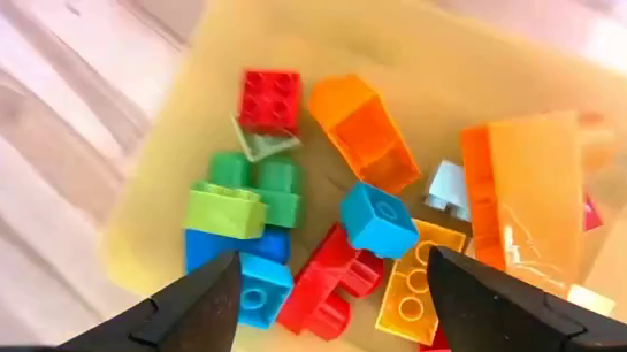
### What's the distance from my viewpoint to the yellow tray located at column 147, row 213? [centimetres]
Around 26.0 centimeters.

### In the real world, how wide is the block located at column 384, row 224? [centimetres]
Around 4.5 centimeters.

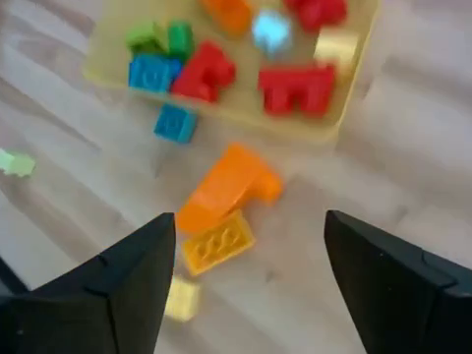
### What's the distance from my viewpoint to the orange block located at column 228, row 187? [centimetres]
Around 28.2 centimeters.

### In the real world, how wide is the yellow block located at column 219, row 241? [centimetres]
Around 3.0 centimeters.

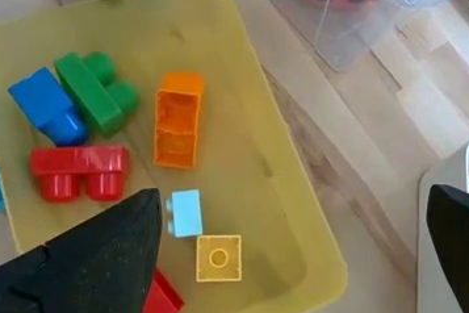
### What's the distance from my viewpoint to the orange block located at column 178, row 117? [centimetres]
Around 32.5 centimeters.

